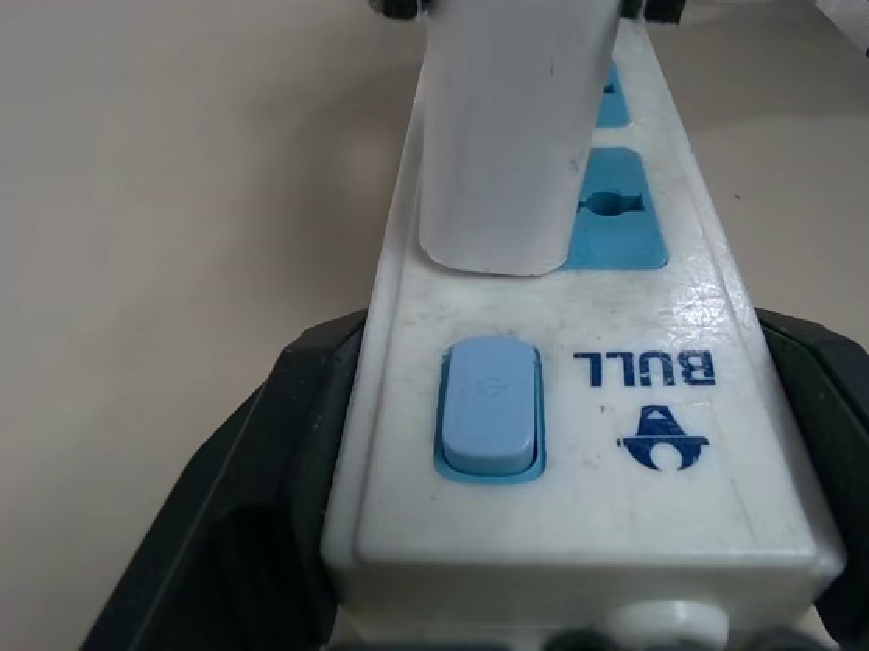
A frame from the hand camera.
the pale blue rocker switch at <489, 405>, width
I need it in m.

0.012 meters.

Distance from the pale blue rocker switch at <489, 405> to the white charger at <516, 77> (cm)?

3.9 centimeters.

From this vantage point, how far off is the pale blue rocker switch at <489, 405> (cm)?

7.4 centimeters.

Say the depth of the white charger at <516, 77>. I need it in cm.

7.0 centimeters.

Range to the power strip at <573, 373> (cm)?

8.2 centimeters.

